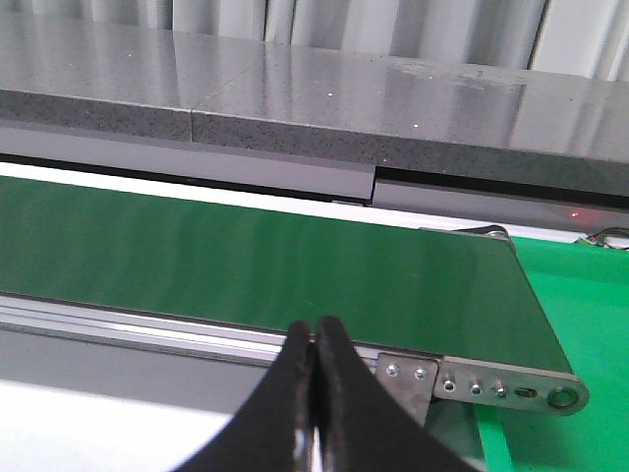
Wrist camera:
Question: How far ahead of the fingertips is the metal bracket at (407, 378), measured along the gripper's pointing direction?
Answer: 0.131m.

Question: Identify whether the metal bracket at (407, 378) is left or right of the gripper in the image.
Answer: Right.

